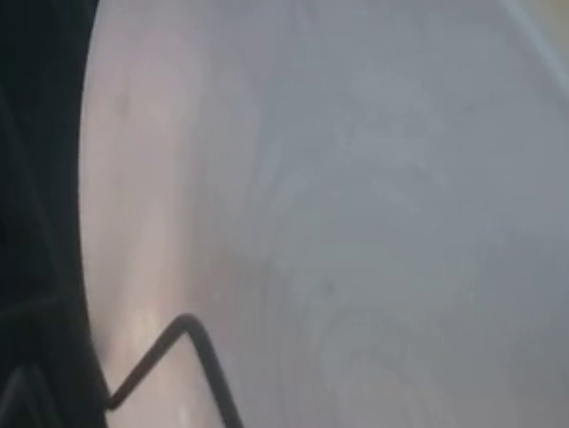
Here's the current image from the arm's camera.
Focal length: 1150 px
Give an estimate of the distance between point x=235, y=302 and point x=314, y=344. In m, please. 0.026
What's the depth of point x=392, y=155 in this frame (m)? 0.170
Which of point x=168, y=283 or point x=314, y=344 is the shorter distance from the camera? point x=314, y=344
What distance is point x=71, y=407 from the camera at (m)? 0.264
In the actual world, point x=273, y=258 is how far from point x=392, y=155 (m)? 0.042
